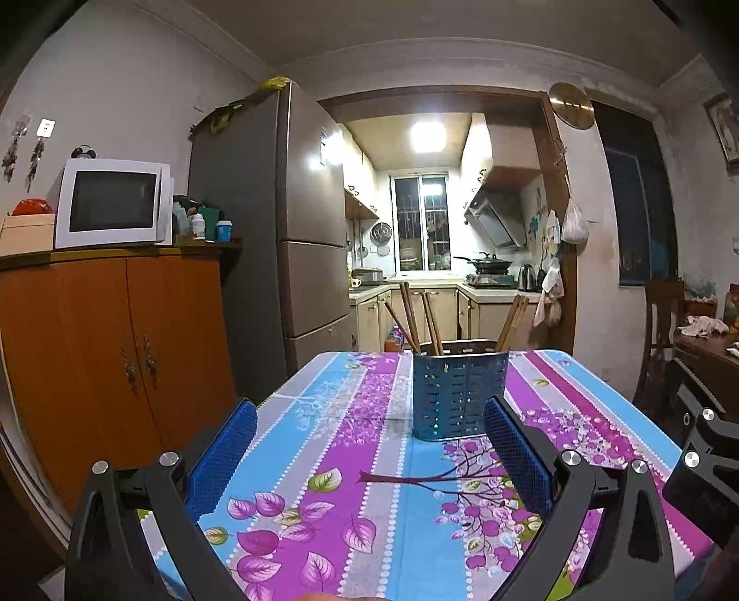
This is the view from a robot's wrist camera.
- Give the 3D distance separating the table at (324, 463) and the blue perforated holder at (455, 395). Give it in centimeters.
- Straight line: 21.6 cm.
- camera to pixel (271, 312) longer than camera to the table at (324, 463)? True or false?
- True
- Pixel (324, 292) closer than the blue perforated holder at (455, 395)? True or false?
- False
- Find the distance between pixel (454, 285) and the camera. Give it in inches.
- I'd estimate 124.1 in.
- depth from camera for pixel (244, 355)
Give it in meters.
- I'd say 1.084 m.
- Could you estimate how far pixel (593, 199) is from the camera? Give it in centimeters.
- Somewhere near 121.1 cm.
